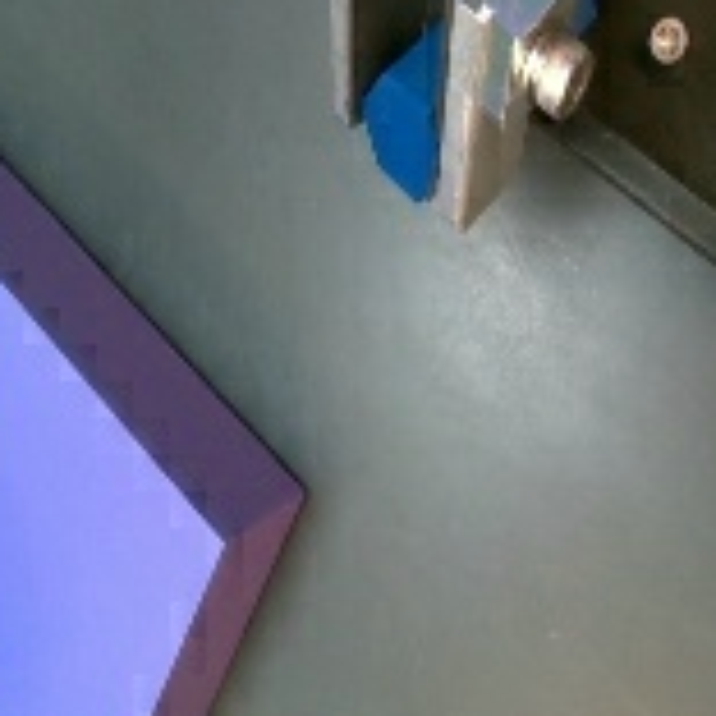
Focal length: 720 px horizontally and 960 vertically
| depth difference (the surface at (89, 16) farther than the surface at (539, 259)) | 63 mm |
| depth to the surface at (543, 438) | 222 mm |
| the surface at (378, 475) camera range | 245 mm |
